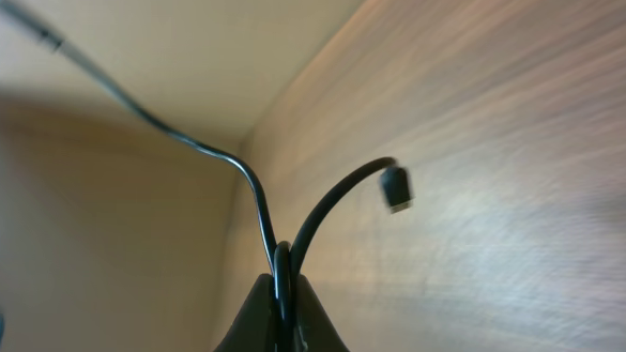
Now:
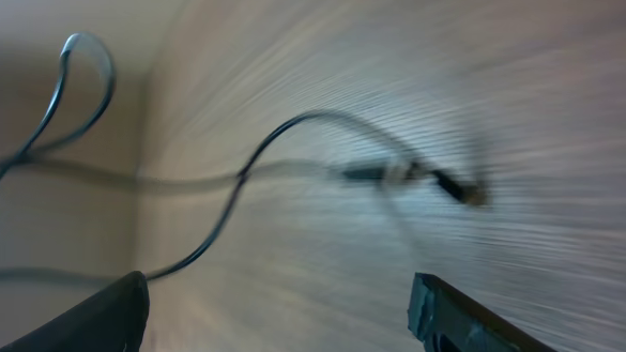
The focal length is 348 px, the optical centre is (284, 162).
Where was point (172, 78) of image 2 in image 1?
[285, 140]
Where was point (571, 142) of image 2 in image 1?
out of view
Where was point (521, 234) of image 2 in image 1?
out of view
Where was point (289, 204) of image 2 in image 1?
[495, 316]
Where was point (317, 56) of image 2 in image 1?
[541, 129]
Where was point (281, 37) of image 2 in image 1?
[467, 106]
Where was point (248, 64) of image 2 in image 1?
[407, 133]
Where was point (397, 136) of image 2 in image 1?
out of view
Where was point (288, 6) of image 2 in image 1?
[477, 72]
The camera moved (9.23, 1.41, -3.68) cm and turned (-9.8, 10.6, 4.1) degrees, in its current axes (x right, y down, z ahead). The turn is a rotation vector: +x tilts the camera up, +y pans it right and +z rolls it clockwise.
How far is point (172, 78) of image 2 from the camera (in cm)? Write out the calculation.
Same point in image 1: (285, 140)
Lens distortion: small
With the camera's turn undone = (285, 140) rotated by (9.8, -10.6, -4.1) degrees = (215, 80)
Parallax in x = 215 − 172 = 43 px
Pixels from centre = 215 − 284 = -69 px
Depth = (focal length × move right − pixels from centre × move ahead) ÷ parallax = (348 × 9.23 − (-69) × (-3.68)) ÷ 43 = (3212.04 − 253.92) ÷ 43 = 2958.12 ÷ 43 = 68.8 cm
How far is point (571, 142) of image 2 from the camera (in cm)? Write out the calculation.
Same point in image 1: out of view, so can't triangulate
Estimated depth ≈ 13.0 cm
